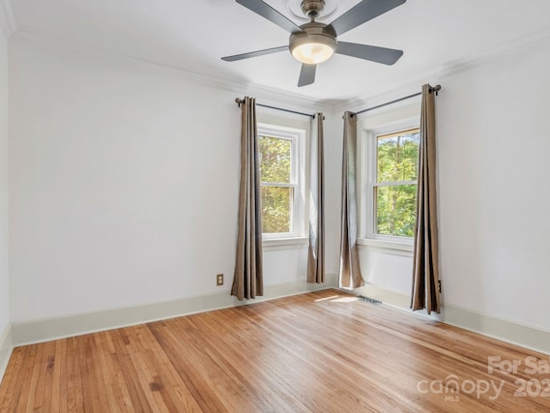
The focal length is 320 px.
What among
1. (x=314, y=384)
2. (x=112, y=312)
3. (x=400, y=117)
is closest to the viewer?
(x=314, y=384)

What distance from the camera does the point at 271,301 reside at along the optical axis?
12.5 feet

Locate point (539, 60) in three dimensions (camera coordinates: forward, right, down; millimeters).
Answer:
(2517, 2077, -1145)

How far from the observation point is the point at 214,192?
11.6 ft

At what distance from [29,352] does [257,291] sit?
6.67ft

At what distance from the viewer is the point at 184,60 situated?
3036mm

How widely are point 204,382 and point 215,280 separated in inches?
59.3

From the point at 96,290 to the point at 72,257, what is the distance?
1.18ft

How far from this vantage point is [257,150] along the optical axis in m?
3.61

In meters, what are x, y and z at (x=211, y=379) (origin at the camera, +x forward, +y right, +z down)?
(2.11, -0.41, 1.13)

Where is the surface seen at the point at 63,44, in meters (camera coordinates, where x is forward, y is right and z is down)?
(2.73, -1.77, -1.36)

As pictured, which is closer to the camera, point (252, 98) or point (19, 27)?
point (19, 27)

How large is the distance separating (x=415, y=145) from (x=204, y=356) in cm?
298

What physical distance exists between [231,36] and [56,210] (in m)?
2.03

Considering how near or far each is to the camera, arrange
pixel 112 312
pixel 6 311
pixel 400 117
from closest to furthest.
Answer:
pixel 6 311
pixel 112 312
pixel 400 117

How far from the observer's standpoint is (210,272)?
3504 millimetres

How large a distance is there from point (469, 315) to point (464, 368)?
2.75ft

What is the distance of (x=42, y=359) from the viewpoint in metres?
2.37

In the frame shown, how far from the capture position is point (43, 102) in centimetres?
269

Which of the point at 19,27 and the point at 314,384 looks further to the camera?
the point at 19,27

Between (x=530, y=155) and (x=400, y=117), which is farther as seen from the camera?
(x=400, y=117)

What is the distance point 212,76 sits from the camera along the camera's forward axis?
3415 millimetres

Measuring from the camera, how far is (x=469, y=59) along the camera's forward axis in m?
2.86
